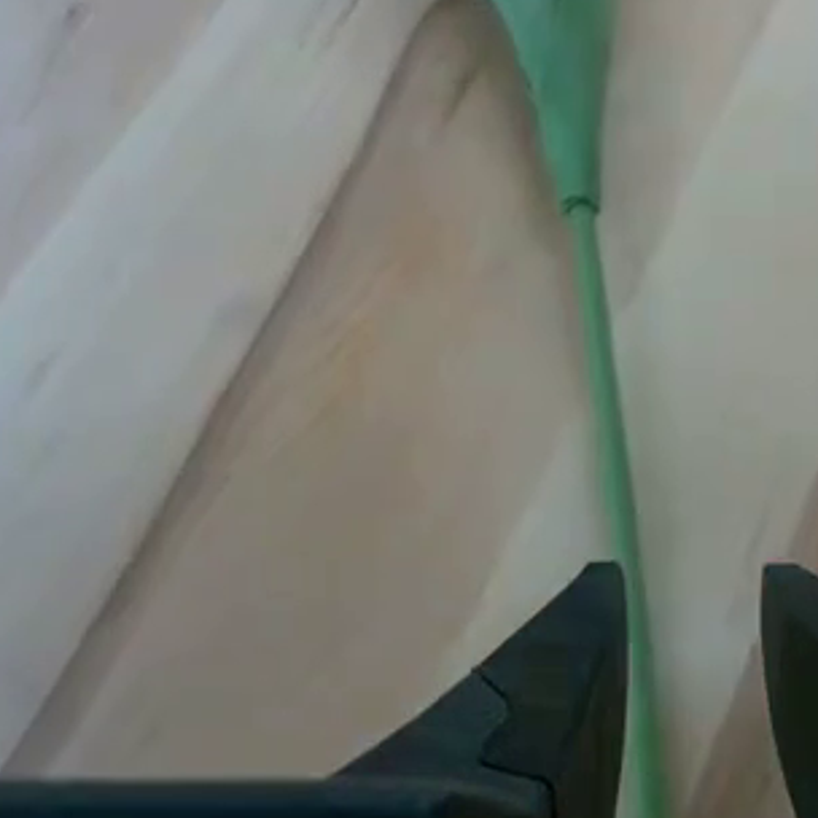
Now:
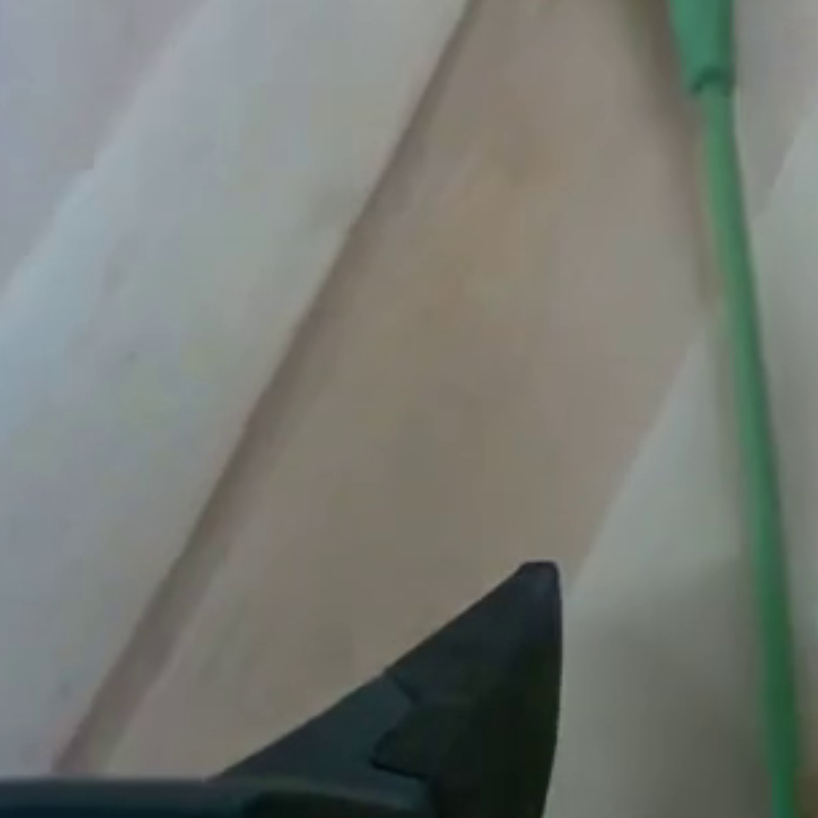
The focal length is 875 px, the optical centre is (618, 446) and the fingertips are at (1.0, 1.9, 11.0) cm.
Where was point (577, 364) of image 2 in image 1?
[460, 452]
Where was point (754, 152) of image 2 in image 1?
[616, 266]
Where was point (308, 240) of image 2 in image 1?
[217, 340]
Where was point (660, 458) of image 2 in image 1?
[535, 535]
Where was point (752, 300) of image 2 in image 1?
[616, 392]
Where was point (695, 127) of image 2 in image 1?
[567, 244]
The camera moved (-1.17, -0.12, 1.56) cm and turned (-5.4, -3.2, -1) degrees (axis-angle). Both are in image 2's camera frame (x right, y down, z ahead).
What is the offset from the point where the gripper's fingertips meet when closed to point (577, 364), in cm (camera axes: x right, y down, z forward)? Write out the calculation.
In image 1: (460, 452)
Lens distortion: small
With the camera's turn undone = (460, 452) rotated by (5.4, 3.2, 1) degrees = (510, 367)
Disparity in x = 510 - 577 = -67 px
Pixels from centre = 510 - 618 = -108 px
Depth = (focal length × move right - pixels from centre × move ahead) / disparity = (875 × (-1.17) - (-108) × 1.56) / (-67) = (-1023.75 - (-168.48)) / (-67) = -855.27 / (-67) = 12.8 cm
Right of the camera = (x - centre x) × depth / focal length = (577 - 618) × 12.8 / 875 = -0.6 cm
Down from the camera = (y - centre y) × depth / focal length = (364 - 446) × 12.8 / 875 = -1.2 cm
From the fingertips = (right, down, depth) - fingertips = (-0.6, -1.2, 12.8) - (1.0, 1.9, 11.0) = (-1.6, -3.1, 1.8) cm
Is that point where the fingertips would close? no
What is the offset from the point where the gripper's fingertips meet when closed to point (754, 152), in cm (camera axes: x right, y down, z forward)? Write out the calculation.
In image 1: (616, 266)
Lens distortion: small
With the camera's turn undone = (616, 266) rotated by (5.4, 3.2, 1) degrees = (669, 178)
Disparity in x = 669 - 754 = -85 px
Pixels from centre = 669 - 618 = 51 px
Depth = (focal length × move right - pixels from centre × move ahead) / disparity = (875 × (-1.17) - 51 × 1.56) / (-85) = (-1023.75 - 79.56) / (-85) = -1103.31 / (-85) = 13.0 cm
Right of the camera = (x - centre x) × depth / focal length = (754 - 618) × 13.0 / 875 = 2.0 cm
Down from the camera = (y - centre y) × depth / focal length = (152 - 446) × 13.0 / 875 = -4.4 cm
From the fingertips = (right, down, depth) - fingertips = (2.0, -4.4, 13.0) - (1.0, 1.9, 11.0) = (1.0, -6.3, 2.0) cm
Is that point where the fingertips would close? no
